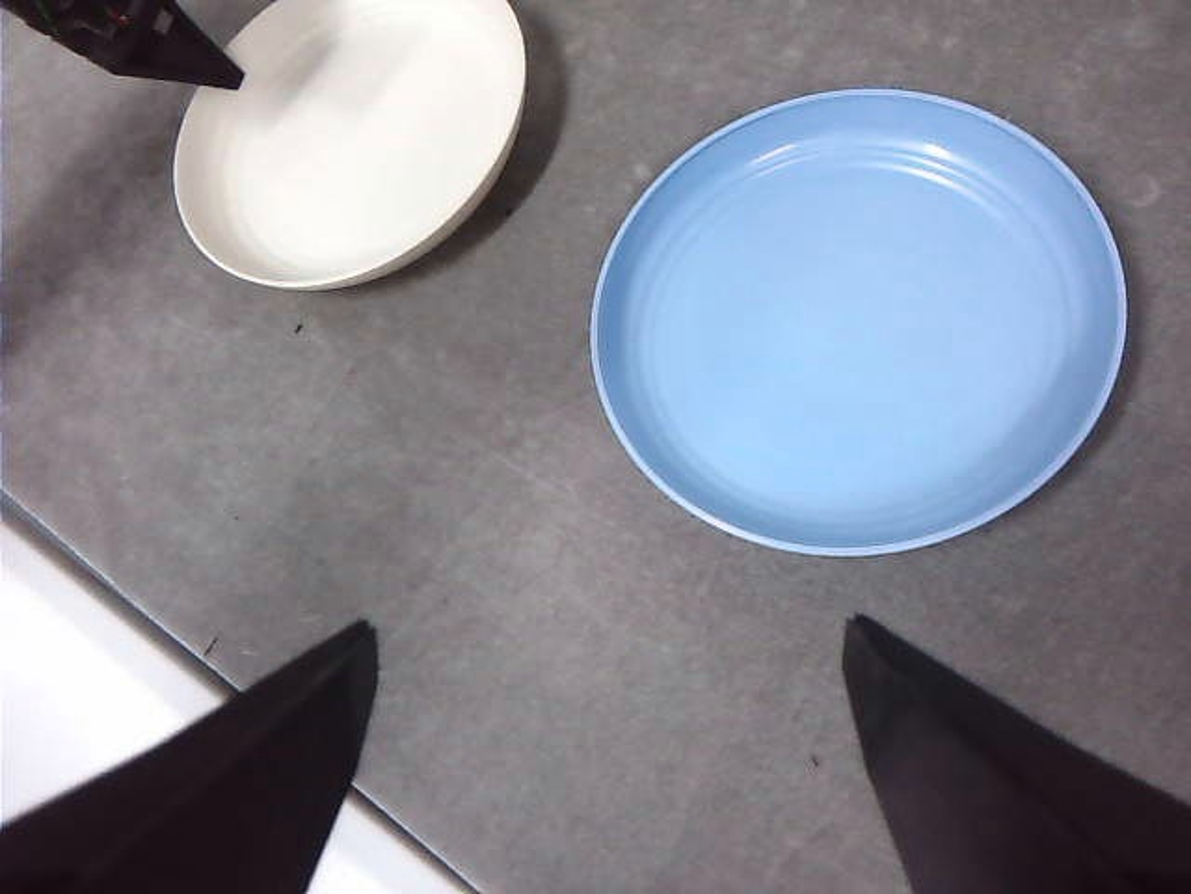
The blue plate at (856, 317): how wide (inches)? Spell it out.
=> Eight inches
What's the camera depth reading for the white plate at (356, 140) (inches)? Spell it out.
=> Seventeen inches
